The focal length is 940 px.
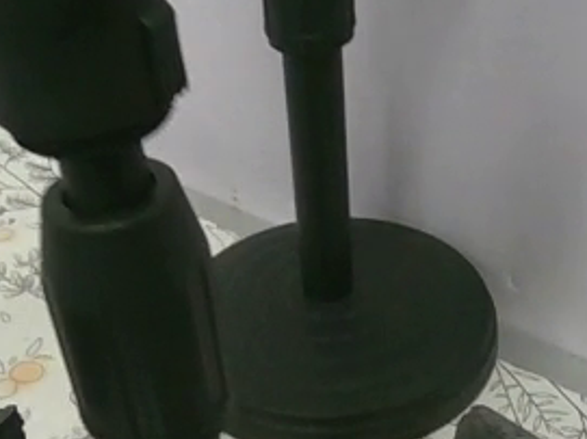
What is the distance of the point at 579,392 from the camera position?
29.7 centimetres

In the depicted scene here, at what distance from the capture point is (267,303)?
317 millimetres

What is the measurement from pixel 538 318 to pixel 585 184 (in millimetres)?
57

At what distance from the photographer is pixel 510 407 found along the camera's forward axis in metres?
0.290

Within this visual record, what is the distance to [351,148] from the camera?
354 millimetres

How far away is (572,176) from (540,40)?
44 mm

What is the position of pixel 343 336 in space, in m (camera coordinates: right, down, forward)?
(0.016, 0.038, 0.301)

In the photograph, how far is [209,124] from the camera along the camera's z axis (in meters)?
0.405

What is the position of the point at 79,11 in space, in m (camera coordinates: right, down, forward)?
(-0.023, -0.022, 0.103)

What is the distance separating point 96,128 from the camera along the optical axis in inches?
4.29

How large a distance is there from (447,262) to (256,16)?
0.114m

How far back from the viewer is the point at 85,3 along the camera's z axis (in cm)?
10.3

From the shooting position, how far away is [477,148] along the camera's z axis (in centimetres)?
31.4

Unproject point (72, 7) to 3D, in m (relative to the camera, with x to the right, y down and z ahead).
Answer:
(-0.024, -0.023, 0.102)

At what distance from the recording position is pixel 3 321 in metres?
0.347
